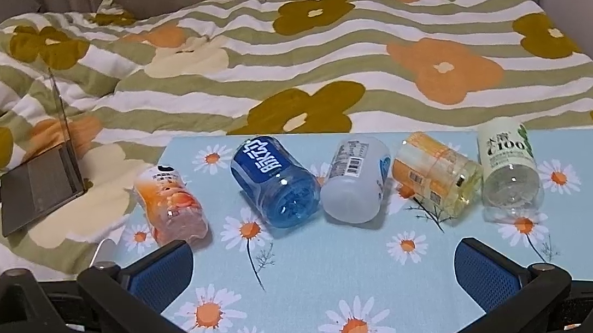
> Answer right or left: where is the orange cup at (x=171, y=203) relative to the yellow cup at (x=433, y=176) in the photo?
Left
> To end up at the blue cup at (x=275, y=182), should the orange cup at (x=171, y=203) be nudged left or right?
Right
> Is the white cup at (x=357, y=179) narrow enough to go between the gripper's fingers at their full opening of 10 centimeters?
Yes
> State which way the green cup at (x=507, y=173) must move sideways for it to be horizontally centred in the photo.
Left
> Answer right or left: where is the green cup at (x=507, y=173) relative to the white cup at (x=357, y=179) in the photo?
Right
